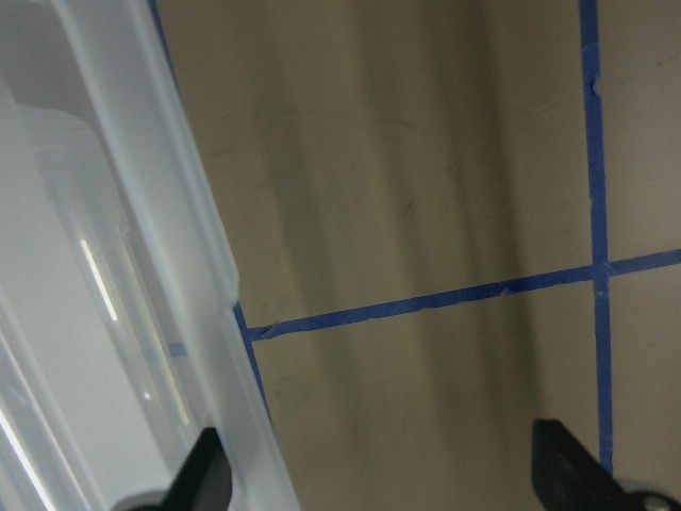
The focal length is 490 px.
distance from camera to pixel 412,106 (cm) ... 28.4
pixel 372,212 depth estimate (cm) ... 30.3
pixel 603,224 ↔ pixel 642,315 distance (cm) ... 7.2
real distance pixel 314,388 to pixel 380,115 (cm) ... 18.4
Euclidean distance pixel 460,200 to pixel 372,212 (cm) ... 5.3
